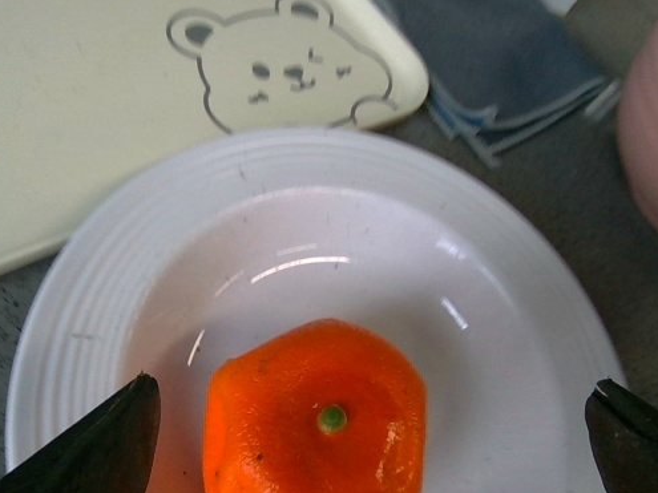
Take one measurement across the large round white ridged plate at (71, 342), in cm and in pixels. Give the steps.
True size ≈ 21.3 cm
Edge pixels: (15, 361), (617, 361)
Size in the image = 617 - 15 = 602 px
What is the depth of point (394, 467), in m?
0.14
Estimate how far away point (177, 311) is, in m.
0.19
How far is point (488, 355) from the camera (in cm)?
21.6
